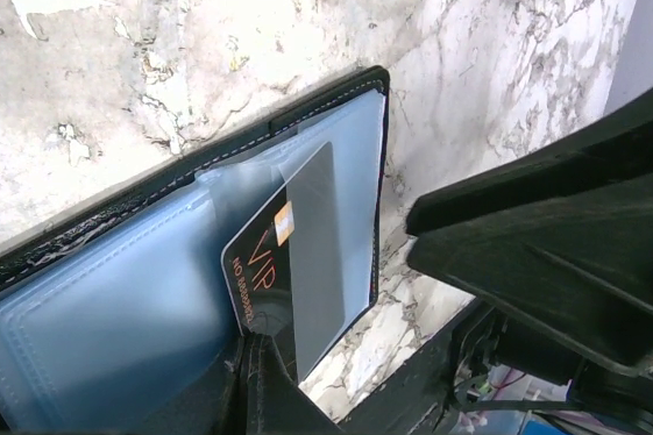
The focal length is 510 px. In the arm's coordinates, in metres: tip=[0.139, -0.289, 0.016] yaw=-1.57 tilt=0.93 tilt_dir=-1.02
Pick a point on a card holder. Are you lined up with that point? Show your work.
Card holder: pixel (62, 340)
Where the gripper would land if it went straight down: (220, 331)
Error right in the picture ~ -0.054 m
Error up in the picture ~ 0.027 m
Picture right, in the arm's axes = (cos(yaw), sin(yaw)) = (cos(-1.57), sin(-1.57)) = (0.001, -1.000)
Picture up, in the arm's axes = (-sin(yaw), cos(yaw)) = (1.000, 0.001)
Move = error right * picture right + error up * picture up = -0.054 * (0.001, -1.000) + 0.027 * (1.000, 0.001) = (0.027, 0.054) m
New position = tip + move = (0.139, -0.289) + (0.027, 0.054) = (0.166, -0.235) m
Distance to move = sqrt(0.027**2 + 0.054**2) = 0.060 m
Lined up (within 0.02 m)? 0.060 >= 0.02, so no
